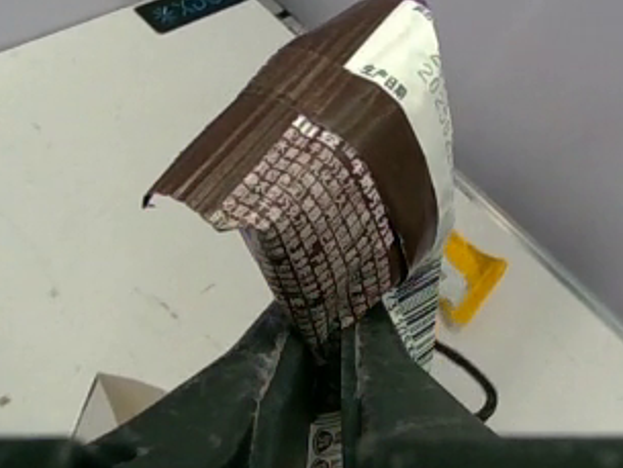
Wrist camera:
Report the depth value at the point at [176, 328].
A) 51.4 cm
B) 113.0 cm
A) 51.4 cm
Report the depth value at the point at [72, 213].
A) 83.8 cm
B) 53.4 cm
B) 53.4 cm
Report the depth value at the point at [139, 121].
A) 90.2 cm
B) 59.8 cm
B) 59.8 cm
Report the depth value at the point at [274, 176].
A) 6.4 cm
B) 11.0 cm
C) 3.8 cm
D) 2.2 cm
B) 11.0 cm
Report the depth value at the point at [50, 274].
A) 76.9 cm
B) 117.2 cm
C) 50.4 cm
C) 50.4 cm
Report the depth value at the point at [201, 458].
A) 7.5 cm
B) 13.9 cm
A) 7.5 cm
